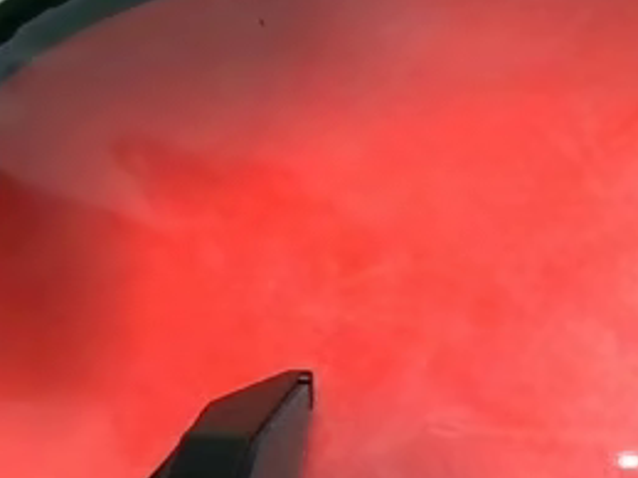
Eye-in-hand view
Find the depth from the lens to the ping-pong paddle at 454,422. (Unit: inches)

5.2

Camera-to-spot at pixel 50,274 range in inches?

6.2

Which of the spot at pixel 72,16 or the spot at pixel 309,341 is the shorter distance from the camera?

spot at pixel 309,341

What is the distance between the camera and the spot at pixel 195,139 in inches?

6.3

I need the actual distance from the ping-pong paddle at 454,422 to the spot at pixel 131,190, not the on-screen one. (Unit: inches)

2.5

